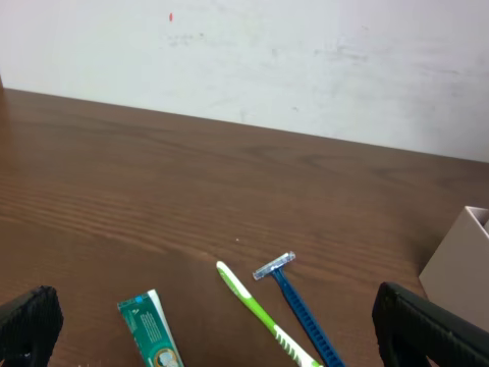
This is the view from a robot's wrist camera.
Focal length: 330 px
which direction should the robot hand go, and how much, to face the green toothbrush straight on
6.4 centimetres to the right and 14.7 centimetres down
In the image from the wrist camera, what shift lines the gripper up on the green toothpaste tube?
5.3 centimetres to the left and 13.5 centimetres down
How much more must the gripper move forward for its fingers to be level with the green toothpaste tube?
12.1 centimetres
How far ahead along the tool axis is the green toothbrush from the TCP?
9.6 centimetres
